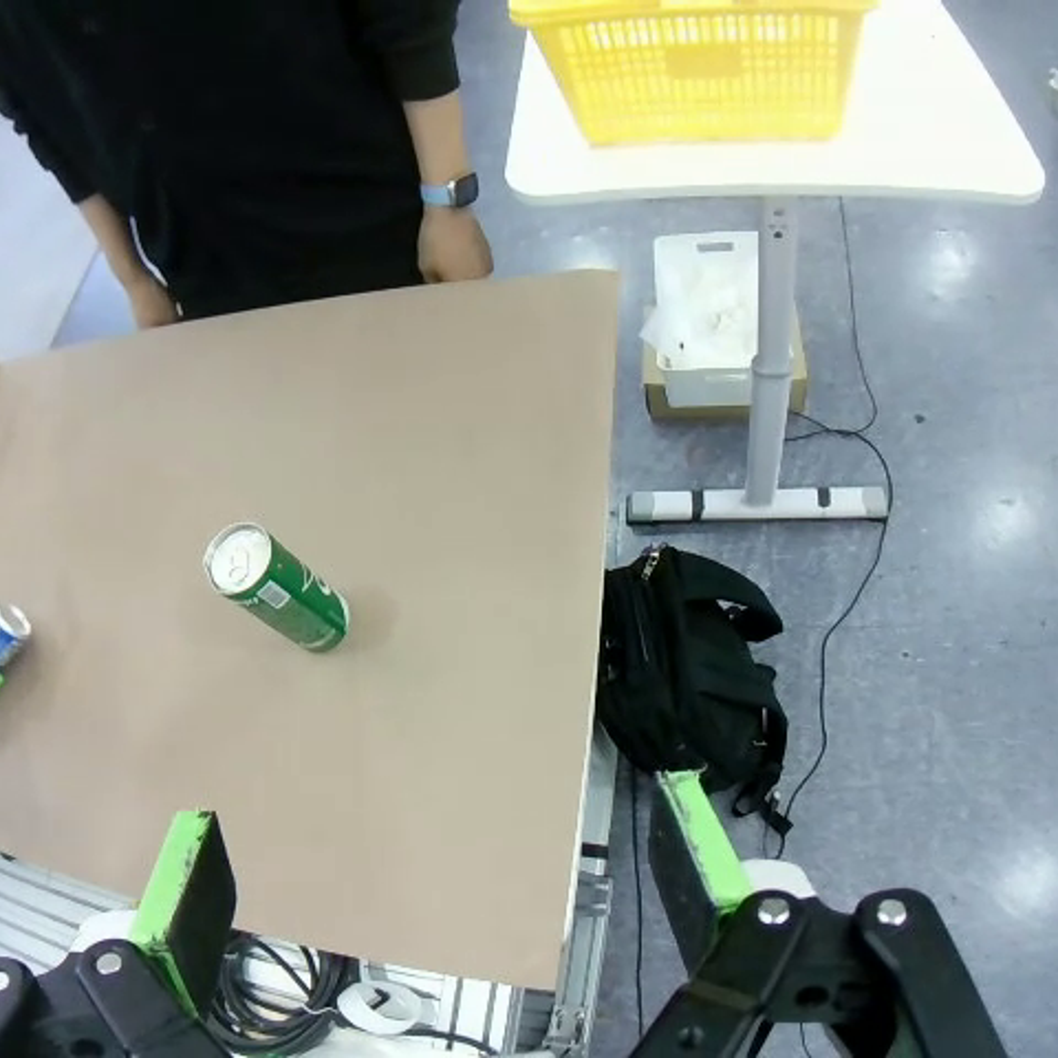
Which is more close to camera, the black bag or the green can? the green can
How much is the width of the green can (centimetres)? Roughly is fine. 5 cm
